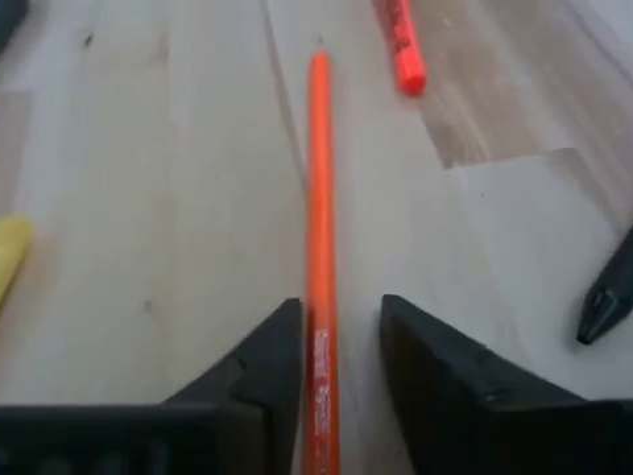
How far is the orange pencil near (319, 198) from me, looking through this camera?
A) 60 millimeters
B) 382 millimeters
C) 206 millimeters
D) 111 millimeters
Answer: D
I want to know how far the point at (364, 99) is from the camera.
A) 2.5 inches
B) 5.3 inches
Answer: B
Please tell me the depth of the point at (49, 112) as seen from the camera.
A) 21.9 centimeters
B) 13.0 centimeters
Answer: B
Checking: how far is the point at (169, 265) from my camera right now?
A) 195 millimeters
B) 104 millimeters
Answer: B
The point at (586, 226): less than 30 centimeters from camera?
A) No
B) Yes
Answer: B
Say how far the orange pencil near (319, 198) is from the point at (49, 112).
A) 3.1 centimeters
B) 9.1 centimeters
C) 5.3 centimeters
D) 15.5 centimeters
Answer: B
